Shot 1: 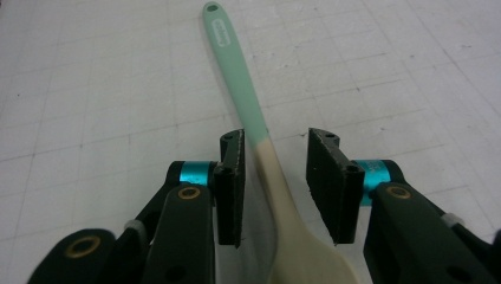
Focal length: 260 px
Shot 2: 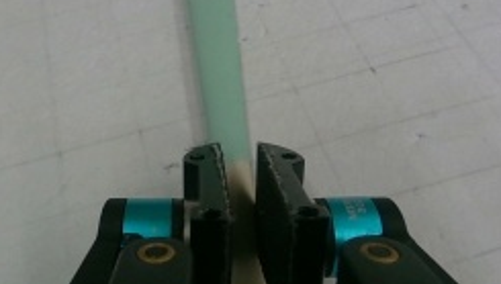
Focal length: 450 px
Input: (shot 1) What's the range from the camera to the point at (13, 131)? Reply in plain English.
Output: Somewhere near 131 millimetres.
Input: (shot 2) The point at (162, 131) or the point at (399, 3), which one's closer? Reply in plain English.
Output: Going with the point at (162, 131).
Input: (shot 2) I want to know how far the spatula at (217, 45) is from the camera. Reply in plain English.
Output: The spatula at (217, 45) sits about 139 millimetres away.
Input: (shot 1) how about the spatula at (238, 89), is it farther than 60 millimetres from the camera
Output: yes
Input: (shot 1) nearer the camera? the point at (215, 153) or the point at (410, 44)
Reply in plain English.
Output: It's the point at (215, 153).
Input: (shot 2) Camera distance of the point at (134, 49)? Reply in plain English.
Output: Looks like 142 millimetres.
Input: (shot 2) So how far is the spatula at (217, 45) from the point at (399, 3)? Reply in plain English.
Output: The distance is about 60 millimetres.
